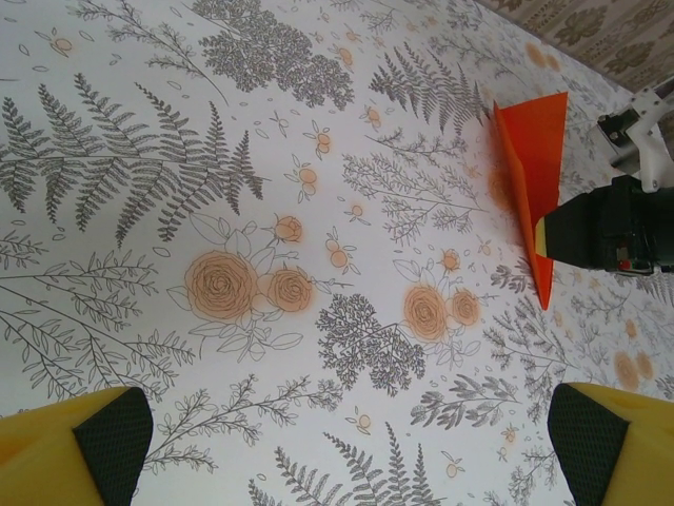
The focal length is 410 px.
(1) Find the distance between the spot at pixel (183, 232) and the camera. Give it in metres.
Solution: approx. 0.227 m
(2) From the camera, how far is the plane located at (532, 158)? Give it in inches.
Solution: approx. 15.5 in
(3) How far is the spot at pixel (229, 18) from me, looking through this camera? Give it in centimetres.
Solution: approx. 29.4 cm
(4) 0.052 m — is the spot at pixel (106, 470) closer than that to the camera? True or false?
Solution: false
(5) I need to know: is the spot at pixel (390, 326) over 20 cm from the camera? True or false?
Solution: true
